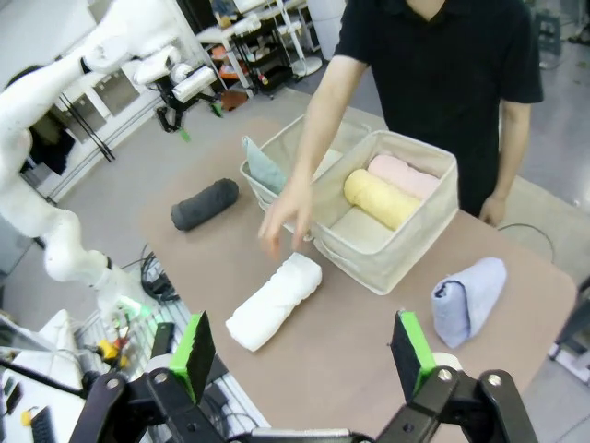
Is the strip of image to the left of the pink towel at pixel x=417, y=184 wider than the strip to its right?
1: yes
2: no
1
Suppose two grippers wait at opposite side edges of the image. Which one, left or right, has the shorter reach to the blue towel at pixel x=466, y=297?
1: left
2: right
2
